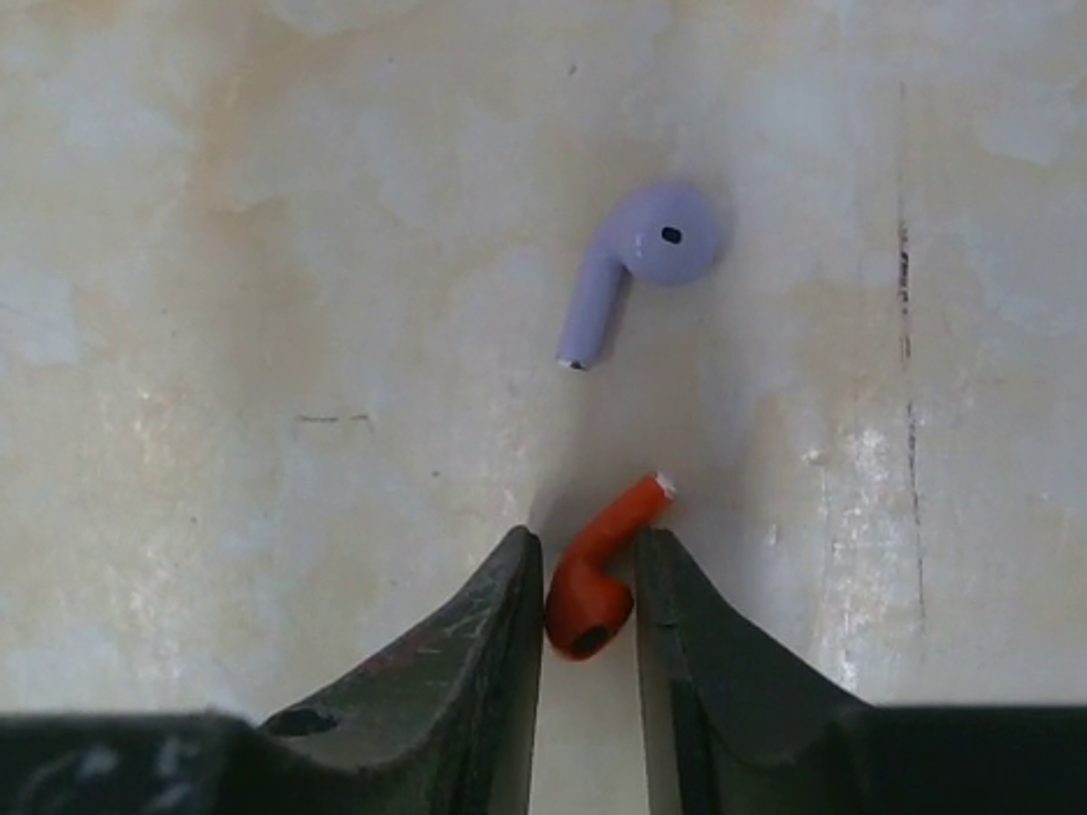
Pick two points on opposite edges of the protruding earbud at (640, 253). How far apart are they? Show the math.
Real size ≈ 2.8 cm
Edge pixels: (567, 313), (705, 202)
Apparent size = √((705 - 567)² + (313 - 202)²) = 177 px
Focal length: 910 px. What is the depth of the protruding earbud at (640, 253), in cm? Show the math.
Distance = focal length · real size / apparent size = 910 · 2.8 / 177 = 14.4 cm
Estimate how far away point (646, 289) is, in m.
0.145
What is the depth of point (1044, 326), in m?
0.142
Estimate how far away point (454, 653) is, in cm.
9.2
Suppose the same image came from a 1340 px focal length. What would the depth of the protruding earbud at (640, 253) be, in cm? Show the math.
Distance = focal length · real size / apparent size = 1340 · 2.8 / 177 = 21.2 cm
